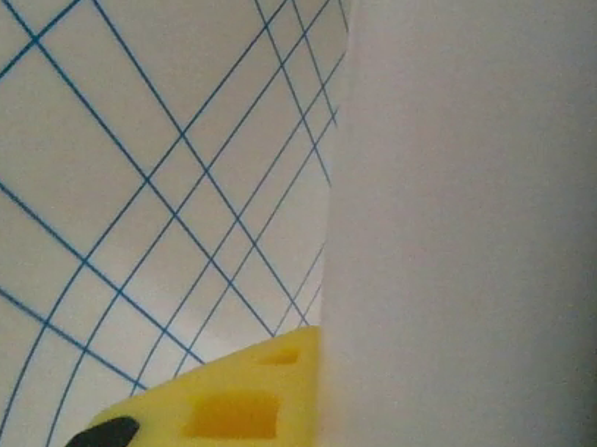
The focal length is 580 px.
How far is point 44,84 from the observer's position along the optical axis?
0.095m

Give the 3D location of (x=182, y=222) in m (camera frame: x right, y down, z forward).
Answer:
(-0.026, -0.001, 0.133)

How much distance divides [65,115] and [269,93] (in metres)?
0.060

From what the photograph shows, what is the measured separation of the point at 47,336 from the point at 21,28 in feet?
0.178

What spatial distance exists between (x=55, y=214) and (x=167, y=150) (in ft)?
0.094

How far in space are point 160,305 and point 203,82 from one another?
2.01 inches

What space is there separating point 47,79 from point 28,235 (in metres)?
0.026

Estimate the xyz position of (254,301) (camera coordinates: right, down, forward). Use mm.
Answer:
(-12, 22, 169)

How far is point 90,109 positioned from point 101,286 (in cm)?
3.5

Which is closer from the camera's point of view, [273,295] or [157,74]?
[157,74]

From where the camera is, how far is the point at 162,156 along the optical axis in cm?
12.2

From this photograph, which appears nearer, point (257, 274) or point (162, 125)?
point (162, 125)

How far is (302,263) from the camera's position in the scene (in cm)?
18.7

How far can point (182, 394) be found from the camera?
73 mm

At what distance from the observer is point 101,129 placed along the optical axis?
0.351 ft

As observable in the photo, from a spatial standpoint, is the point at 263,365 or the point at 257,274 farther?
the point at 257,274

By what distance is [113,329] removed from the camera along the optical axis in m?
0.123

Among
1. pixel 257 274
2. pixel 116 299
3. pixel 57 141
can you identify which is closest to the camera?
pixel 57 141

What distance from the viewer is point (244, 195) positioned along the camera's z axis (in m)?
0.151

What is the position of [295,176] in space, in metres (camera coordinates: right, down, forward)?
(-0.001, -0.014, 0.170)

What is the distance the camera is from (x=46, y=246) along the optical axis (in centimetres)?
10.4

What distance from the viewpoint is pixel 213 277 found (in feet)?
0.488

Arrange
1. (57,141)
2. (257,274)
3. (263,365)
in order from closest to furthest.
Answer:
(263,365) → (57,141) → (257,274)
